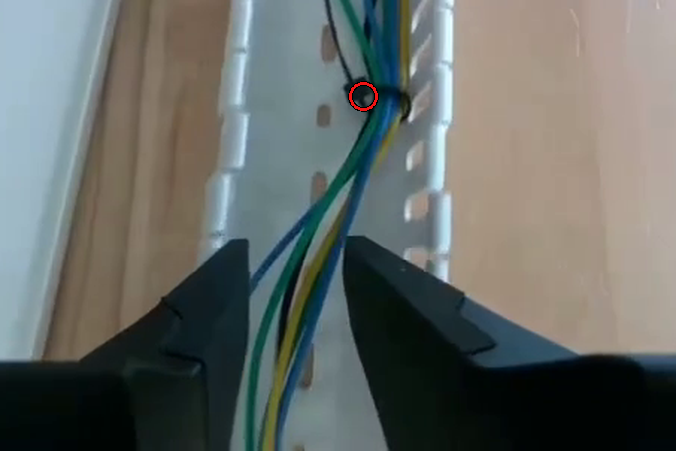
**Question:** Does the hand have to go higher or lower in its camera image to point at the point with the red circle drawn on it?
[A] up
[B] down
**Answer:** [A]

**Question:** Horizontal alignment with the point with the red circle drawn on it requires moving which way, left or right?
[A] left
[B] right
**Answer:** [B]

